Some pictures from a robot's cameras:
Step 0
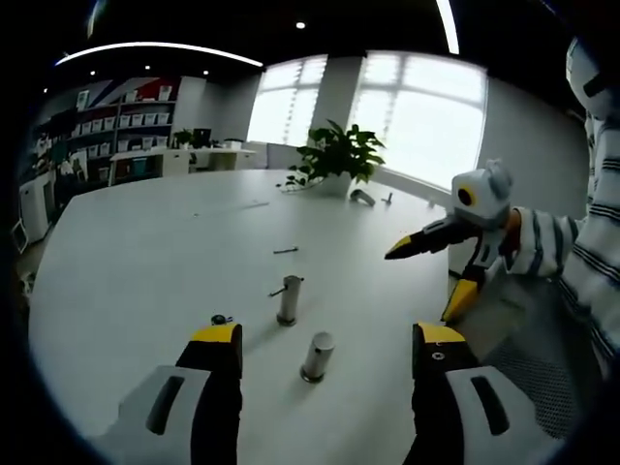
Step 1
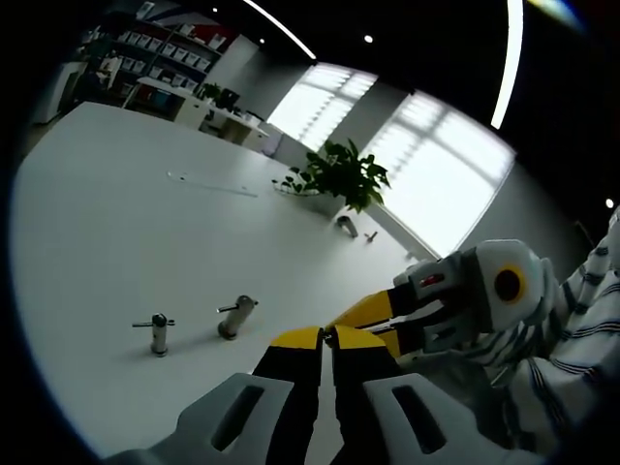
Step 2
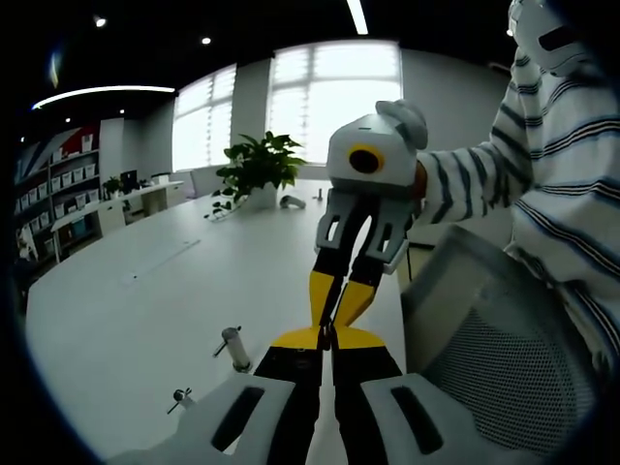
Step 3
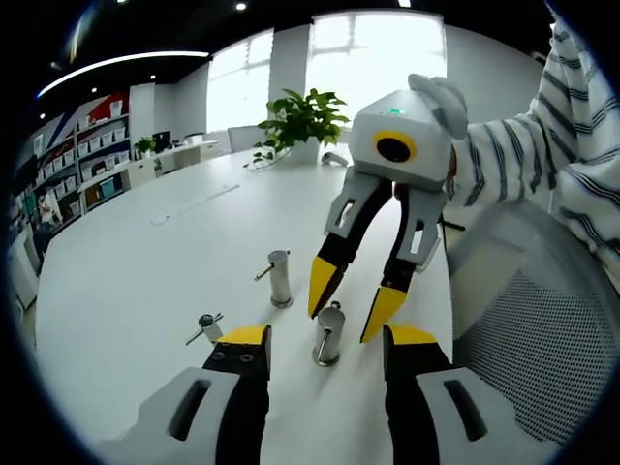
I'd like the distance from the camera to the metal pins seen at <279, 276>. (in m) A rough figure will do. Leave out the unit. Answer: 0.2
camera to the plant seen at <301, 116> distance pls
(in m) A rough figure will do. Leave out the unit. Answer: 0.8
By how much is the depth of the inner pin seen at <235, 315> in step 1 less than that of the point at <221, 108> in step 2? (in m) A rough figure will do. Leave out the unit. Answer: 2.4
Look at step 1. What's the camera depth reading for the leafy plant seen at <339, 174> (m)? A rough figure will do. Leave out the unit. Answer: 0.9
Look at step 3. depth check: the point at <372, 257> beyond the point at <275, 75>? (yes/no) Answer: no
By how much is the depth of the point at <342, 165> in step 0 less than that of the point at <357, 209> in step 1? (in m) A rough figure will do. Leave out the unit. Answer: 0.2
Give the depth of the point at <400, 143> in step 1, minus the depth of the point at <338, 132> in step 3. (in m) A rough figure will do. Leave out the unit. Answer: 1.5
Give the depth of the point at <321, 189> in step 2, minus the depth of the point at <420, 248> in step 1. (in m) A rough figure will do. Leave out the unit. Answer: -1.1
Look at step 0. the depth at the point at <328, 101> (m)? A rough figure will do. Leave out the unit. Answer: 2.6
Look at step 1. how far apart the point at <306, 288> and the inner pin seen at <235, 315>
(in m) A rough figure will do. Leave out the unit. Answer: 0.2
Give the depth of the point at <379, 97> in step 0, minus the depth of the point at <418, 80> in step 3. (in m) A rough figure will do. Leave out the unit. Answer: 2.1
